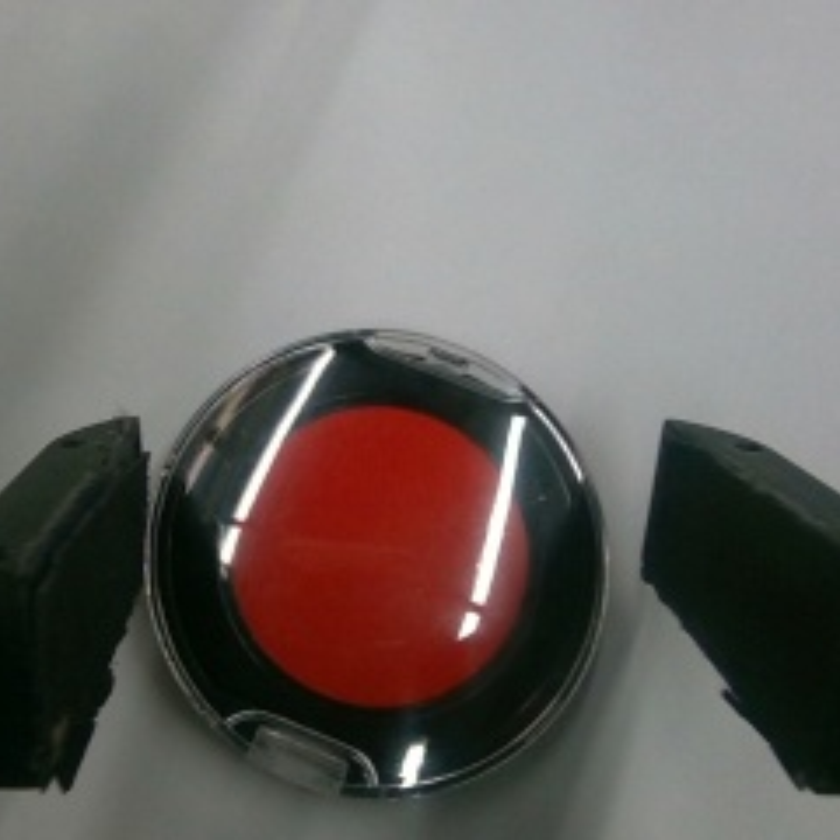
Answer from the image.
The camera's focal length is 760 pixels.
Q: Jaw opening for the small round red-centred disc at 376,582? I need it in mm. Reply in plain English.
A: Edge to edge, the small round red-centred disc at 376,582 spans 34 mm.
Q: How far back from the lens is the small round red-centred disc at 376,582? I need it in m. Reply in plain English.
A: The small round red-centred disc at 376,582 has a depth from the camera of 0.09 m.
